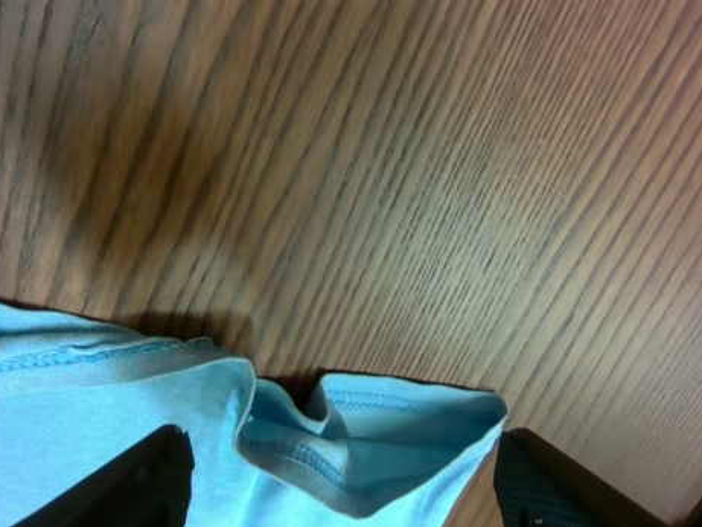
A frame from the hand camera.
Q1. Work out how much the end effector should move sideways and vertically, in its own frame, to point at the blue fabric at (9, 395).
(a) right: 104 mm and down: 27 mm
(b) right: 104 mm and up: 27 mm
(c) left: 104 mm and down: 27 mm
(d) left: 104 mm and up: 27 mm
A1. c

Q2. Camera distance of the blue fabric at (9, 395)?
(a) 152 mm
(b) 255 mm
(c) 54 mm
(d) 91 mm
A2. a

